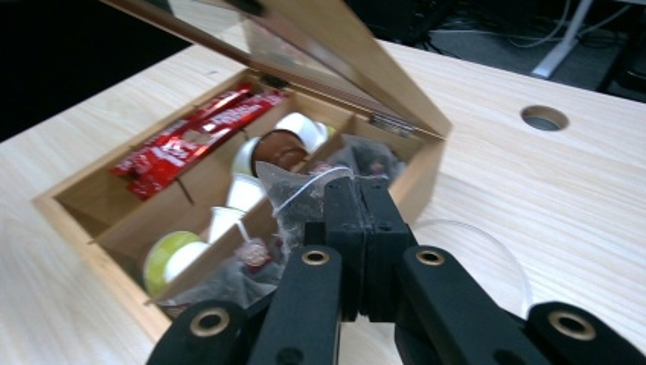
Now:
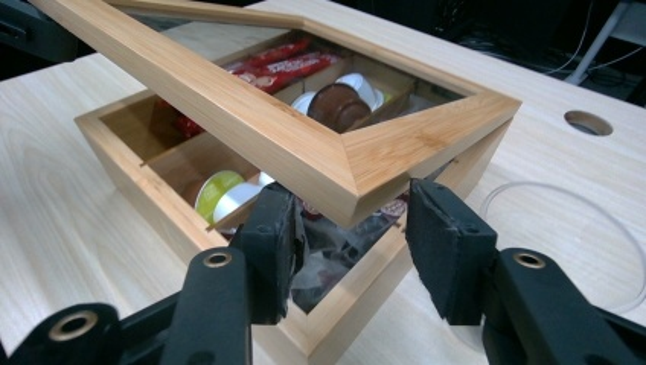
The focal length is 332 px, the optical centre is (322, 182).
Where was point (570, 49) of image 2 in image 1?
[557, 15]
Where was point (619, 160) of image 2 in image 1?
[573, 155]
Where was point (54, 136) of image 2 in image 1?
[30, 203]
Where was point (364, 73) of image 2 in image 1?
[306, 110]
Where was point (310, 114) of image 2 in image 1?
[252, 162]
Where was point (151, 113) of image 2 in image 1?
[106, 180]
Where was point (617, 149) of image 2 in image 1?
[572, 143]
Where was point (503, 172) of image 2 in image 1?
[456, 184]
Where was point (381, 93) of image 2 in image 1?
[324, 125]
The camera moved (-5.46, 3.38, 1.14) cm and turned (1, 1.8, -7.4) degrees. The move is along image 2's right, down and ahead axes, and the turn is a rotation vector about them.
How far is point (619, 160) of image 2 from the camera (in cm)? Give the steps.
Match in image 1: (573, 155)
Lens distortion: small
Without the rotation = (573, 155) rotated by (-1, -1.8, 7.4) degrees = (558, 192)
Disparity in x = 558 − 619 = -61 px
Pixels from centre = 558 − 322 = 236 px
Depth = (focal length × move right − pixels from centre × move ahead) / disparity = (332 × (-5.46) − 236 × 1.14) / (-61) = (-1812.72 − 269.04) / (-61) = -2081.76 / (-61) = 34.1 cm
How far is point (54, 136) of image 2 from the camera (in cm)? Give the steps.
Match in image 1: (30, 203)
Lens distortion: small
Without the rotation = (30, 203) rotated by (-1, -1.8, 7.4) degrees = (10, 170)
Disparity in x = 10 − 54 = -44 px
Pixels from centre = 10 − 322 = -312 px
Depth = (focal length × move right − pixels from centre × move ahead) / disparity = (332 × (-5.46) − (-312) × 1.14) / (-44) = (-1812.72 − (-355.68)) / (-44) = -1457.04 / (-44) = 33.1 cm
